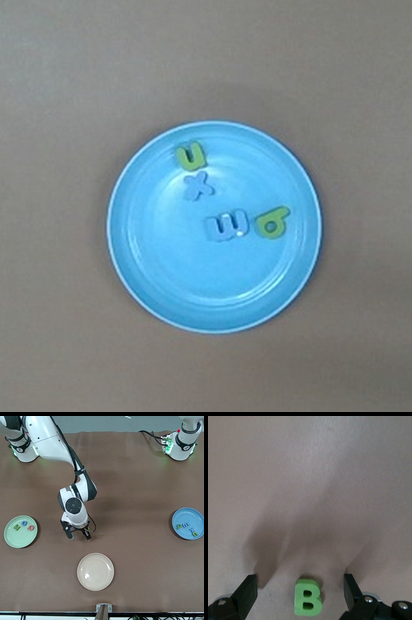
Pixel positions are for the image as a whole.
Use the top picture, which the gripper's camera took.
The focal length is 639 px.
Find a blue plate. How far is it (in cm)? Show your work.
Location: (194, 274)
Opposite edges: (107, 228), (322, 228)
Apparent size = 322 − 107 = 215 px
Actual size ≈ 20.2 cm
Depth = focal length × actual size ÷ apparent size = 639 × 20.2 ÷ 215 = 60.0 cm
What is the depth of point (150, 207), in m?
0.610
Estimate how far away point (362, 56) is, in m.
0.591
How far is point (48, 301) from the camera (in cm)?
63.5
